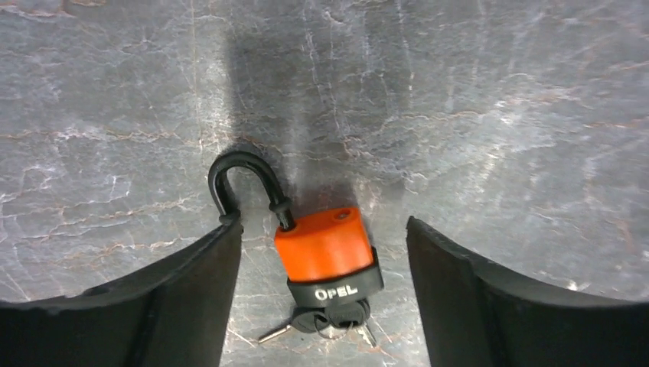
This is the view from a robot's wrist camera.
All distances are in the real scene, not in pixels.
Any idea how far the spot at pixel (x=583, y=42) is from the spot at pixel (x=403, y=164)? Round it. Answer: Somewhere around 3 inches.
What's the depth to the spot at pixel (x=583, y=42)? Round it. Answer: Close to 5 inches.
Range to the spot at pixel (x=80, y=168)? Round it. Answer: Around 6 inches.
